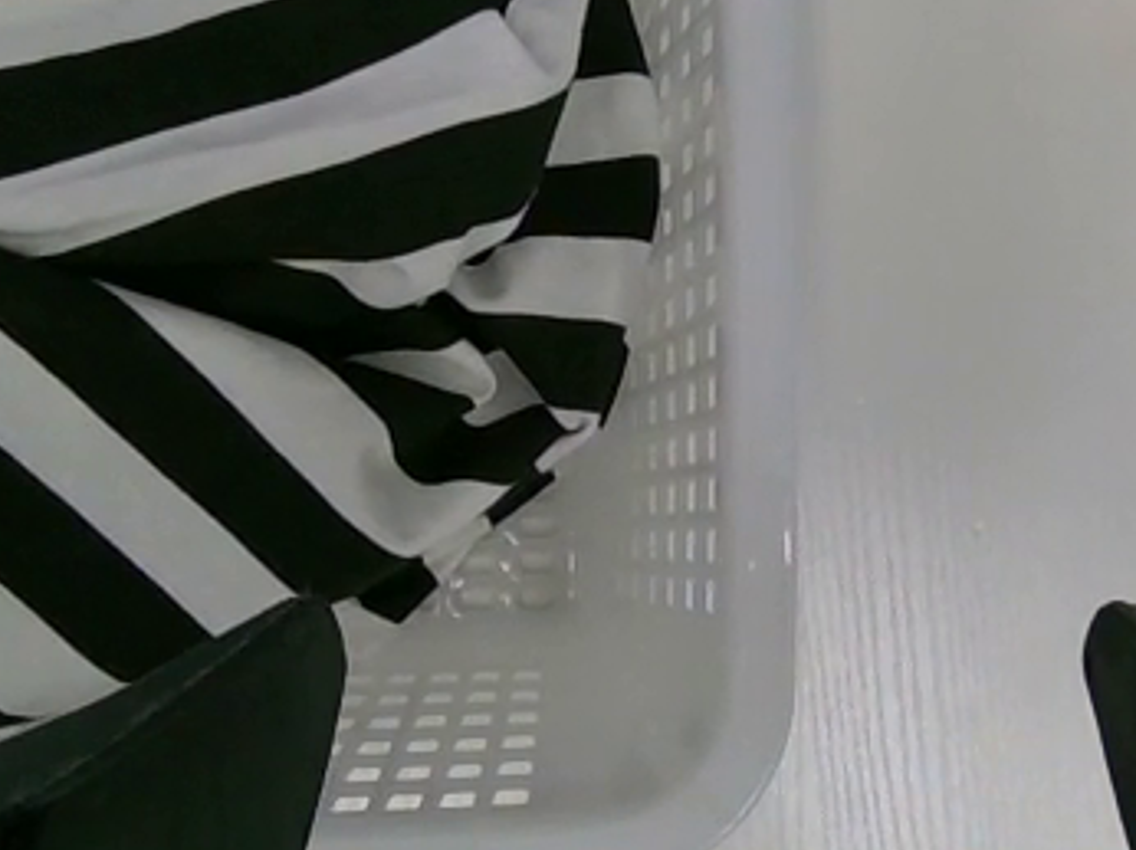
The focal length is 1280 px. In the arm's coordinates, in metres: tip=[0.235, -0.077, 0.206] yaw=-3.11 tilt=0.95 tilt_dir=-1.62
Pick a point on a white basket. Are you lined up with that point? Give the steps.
White basket: at (671, 749)
Spot straight below the gripper: (658, 598)
Error right in the picture ≈ 0.001 m
Error up in the picture ≈ -0.029 m
Picture right, in the arm's axes = (cos(yaw), sin(yaw)) = (cos(-3.11), sin(-3.11)) = (-1.000, -0.032)
Picture up, in the arm's axes = (-sin(yaw), cos(yaw)) = (0.032, -1.000)
Move = error right × picture right + error up × picture up = 0.001 × (-1.000, -0.032) + (-0.029) × (0.032, -1.000) = (-0.002, 0.029) m
Goal = tip + move = (0.235, -0.077) + (-0.002, 0.029) = (0.233, -0.048) m
Length of the move = √((-0.002)² + 0.029²) = 0.029 m
Lined up (within 0.02 m)? 0.029 ≥ 0.02, so no
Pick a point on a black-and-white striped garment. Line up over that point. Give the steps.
Black-and-white striped garment: at (113, 254)
Spot straight below the gripper: (658, 598)
Error right in the picture ≈ -0.106 m
Error up in the picture ≈ 0.064 m
Picture right, in the arm's axes = (cos(yaw), sin(yaw)) = (cos(-3.11), sin(-3.11)) = (-1.000, -0.032)
Picture up, in the arm's axes = (-sin(yaw), cos(yaw)) = (0.032, -1.000)
Move = error right × picture right + error up × picture up = -0.106 × (-1.000, -0.032) + 0.064 × (0.032, -1.000) = (0.108, -0.061) m
Goal = tip + move = (0.235, -0.077) + (0.108, -0.061) = (0.343, -0.138) m
Length of the move = √(0.108² + (-0.061)²) = 0.124 m
Lined up already (within 0.02 m)? 0.124 ≥ 0.02, so no
